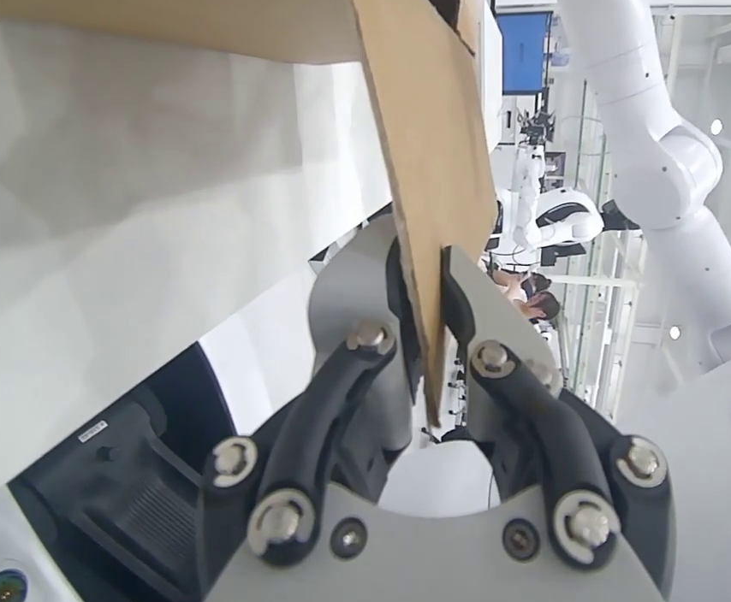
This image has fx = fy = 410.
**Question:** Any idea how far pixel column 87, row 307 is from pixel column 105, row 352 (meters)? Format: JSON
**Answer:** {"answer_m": 0.027}

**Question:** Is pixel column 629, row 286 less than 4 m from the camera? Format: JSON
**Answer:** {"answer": false}

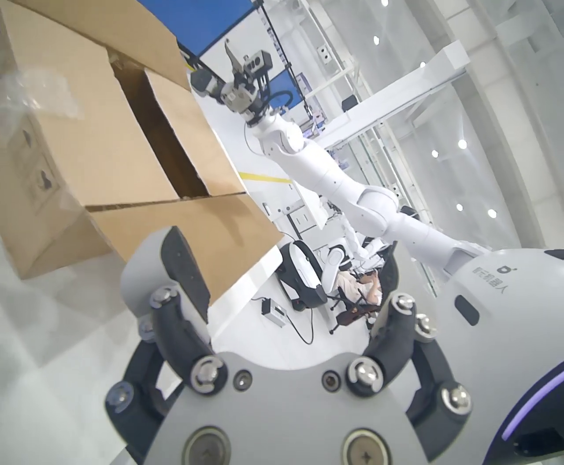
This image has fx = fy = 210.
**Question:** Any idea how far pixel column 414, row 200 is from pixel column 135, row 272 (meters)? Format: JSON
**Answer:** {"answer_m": 6.771}

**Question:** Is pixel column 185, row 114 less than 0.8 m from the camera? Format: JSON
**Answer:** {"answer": true}

